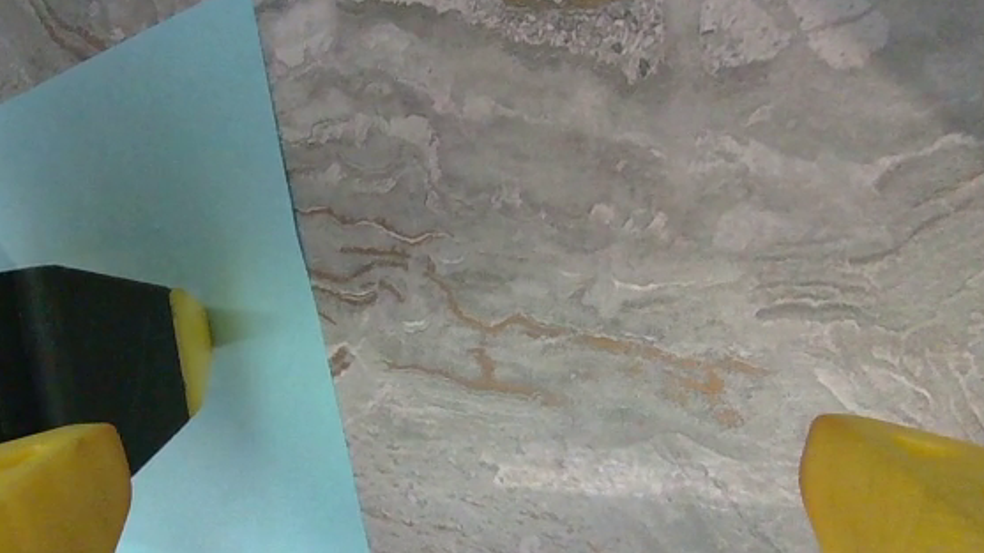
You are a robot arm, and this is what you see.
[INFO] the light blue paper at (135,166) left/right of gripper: left
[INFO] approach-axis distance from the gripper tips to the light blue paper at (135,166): 142 mm
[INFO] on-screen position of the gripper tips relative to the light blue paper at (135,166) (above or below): below
